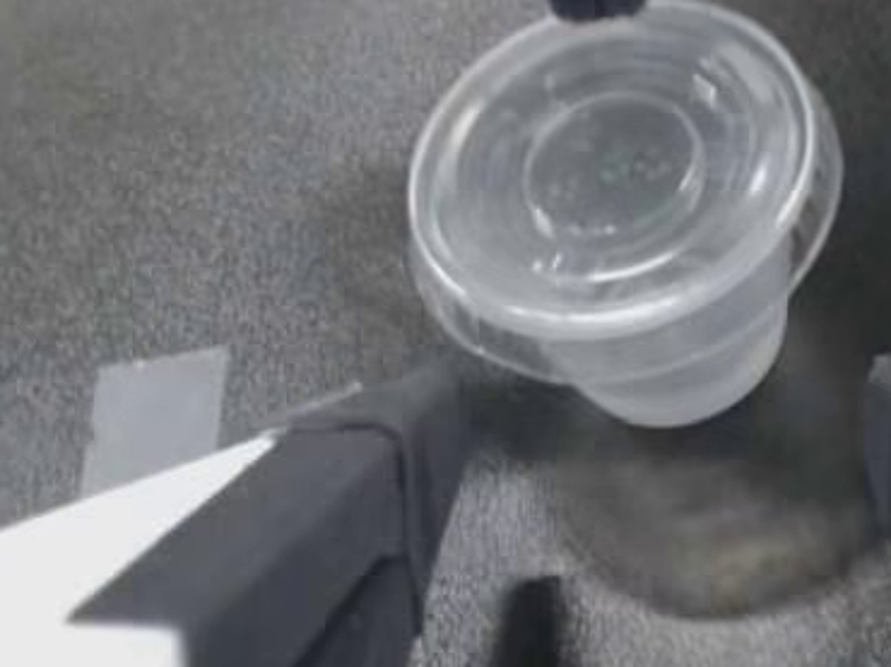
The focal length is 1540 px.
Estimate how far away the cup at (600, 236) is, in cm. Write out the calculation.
Actual size ~ 3.9 cm
Opposite edges: (540, 380), (700, 3)
Size in pixels = sqrt((700 - 540)**2 + (380 - 3)**2) = 410 px
Distance = focal length * actual size / size in pixels = 1540 * 3.9 / 410 = 14.6 cm
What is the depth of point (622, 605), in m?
0.16
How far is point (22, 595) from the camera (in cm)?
7.4
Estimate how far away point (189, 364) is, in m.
0.19
